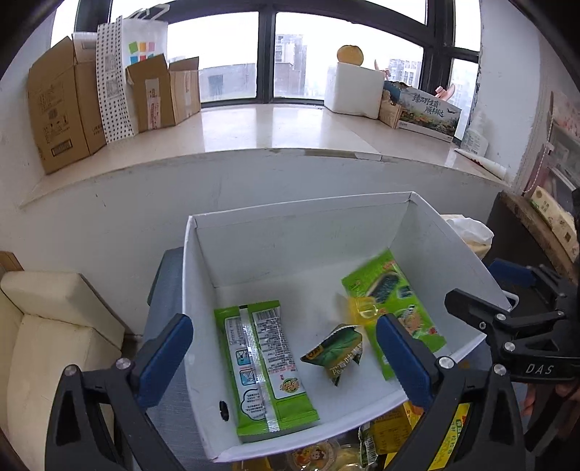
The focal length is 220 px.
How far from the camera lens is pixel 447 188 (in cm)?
39.2

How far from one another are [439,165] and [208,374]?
1.684ft

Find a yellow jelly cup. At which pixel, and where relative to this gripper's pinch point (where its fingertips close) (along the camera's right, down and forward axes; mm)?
(364,308), offset (94, 34, 117)

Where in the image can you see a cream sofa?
(54, 326)

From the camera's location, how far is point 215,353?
0.613ft

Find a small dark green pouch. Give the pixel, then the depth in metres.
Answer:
[335, 351], 0.198 metres

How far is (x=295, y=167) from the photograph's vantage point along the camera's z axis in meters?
0.34

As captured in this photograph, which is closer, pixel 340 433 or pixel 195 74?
pixel 340 433

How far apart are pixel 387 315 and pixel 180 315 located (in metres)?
0.10

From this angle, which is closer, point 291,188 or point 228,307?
point 228,307

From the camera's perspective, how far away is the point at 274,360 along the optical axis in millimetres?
205

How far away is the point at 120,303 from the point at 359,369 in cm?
68.3

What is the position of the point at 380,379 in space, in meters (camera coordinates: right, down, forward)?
(0.106, 0.145, 0.202)

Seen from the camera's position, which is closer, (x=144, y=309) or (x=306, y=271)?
(x=306, y=271)

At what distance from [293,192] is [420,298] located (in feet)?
0.87

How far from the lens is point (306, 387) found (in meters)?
0.20

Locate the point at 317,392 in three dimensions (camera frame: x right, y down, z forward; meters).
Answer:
(0.032, 0.147, 0.195)

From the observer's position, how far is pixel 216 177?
0.33 metres

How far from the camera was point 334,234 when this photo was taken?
0.897 ft

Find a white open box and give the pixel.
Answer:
[203,290]

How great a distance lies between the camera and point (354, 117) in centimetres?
58.7
